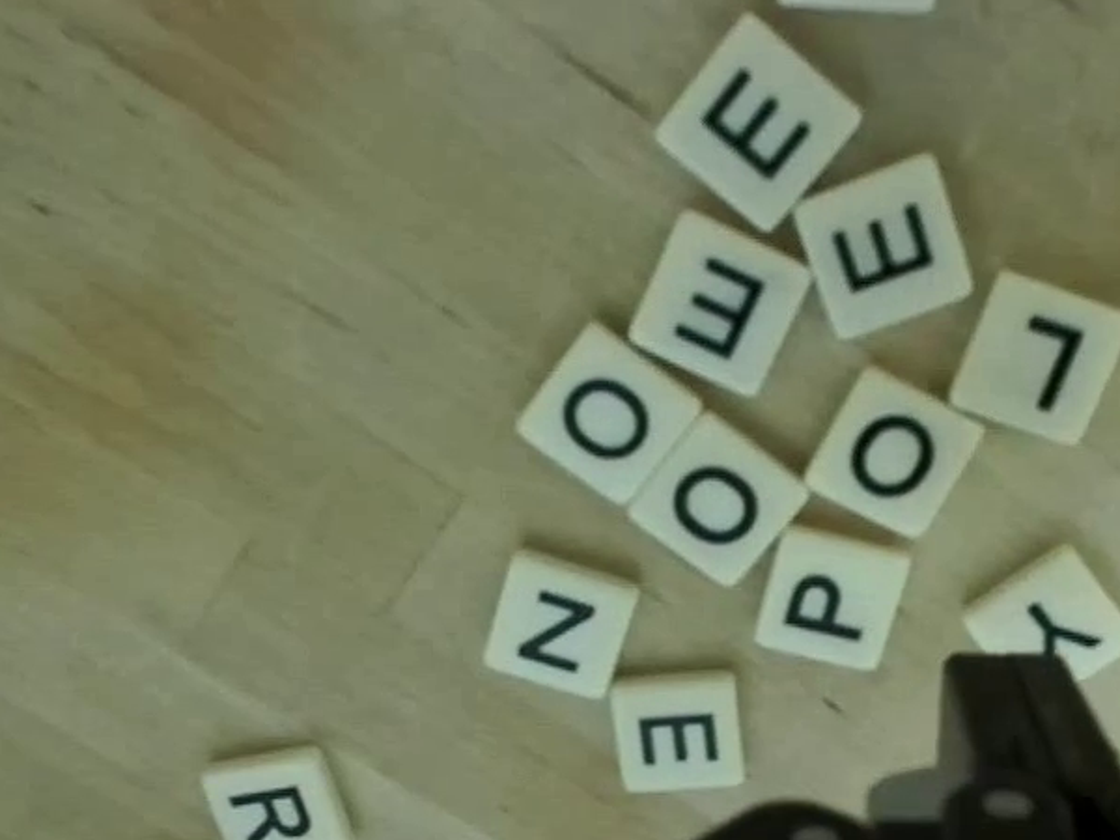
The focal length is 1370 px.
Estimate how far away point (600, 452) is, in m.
0.18
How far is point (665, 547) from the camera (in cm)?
19.4
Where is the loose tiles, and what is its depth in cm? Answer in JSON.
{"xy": [715, 499], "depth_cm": 18.7}
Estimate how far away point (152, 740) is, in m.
0.21
